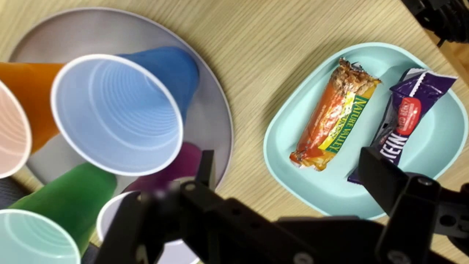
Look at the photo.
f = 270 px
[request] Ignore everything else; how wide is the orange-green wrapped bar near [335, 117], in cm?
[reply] 4.3 centimeters
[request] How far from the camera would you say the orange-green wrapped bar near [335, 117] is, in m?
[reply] 0.276 meters
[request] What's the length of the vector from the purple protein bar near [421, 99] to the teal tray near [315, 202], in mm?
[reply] 163 millimeters
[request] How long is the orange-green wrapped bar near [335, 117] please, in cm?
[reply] 11.7 centimeters
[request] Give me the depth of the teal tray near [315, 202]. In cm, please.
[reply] 33.7 centimeters
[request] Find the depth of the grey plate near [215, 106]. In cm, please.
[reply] 30.4 centimeters
